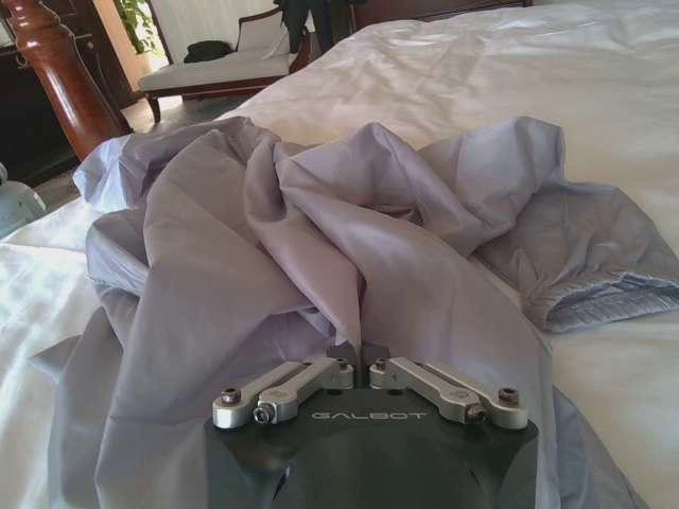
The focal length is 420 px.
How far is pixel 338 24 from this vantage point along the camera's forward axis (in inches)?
110.95

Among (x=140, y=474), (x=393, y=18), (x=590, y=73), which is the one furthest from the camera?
(x=393, y=18)

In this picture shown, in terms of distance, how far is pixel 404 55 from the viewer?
40.88 inches

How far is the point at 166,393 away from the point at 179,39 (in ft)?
15.310

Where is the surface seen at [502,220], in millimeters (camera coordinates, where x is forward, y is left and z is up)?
(333, -134, 30)

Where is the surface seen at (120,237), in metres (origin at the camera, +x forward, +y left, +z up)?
(0.324, 0.168, 0.016)

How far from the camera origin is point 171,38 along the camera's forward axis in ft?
13.415

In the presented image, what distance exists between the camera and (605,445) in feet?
0.695

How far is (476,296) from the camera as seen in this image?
241 mm

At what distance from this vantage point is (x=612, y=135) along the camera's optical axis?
1.536 ft

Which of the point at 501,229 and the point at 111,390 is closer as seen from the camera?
the point at 111,390

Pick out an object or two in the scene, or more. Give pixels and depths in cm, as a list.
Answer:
- ribbed cuff (605, 302): 27.5 cm

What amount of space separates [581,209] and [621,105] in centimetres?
28.3

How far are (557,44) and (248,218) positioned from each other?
34.65 inches

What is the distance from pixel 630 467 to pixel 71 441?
0.297 meters

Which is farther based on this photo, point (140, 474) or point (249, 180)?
point (249, 180)

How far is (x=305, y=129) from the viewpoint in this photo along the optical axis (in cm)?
67.1

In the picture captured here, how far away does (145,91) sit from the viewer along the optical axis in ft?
11.863
